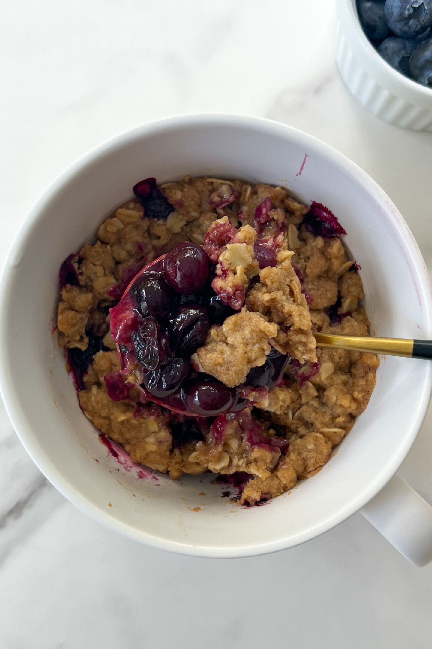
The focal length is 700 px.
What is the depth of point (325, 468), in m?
0.179
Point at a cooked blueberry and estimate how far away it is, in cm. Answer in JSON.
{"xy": [211, 397], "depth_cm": 16.6}
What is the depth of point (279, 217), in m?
0.184
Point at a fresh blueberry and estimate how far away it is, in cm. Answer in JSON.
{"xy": [397, 52], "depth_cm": 18.3}
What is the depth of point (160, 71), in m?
0.204
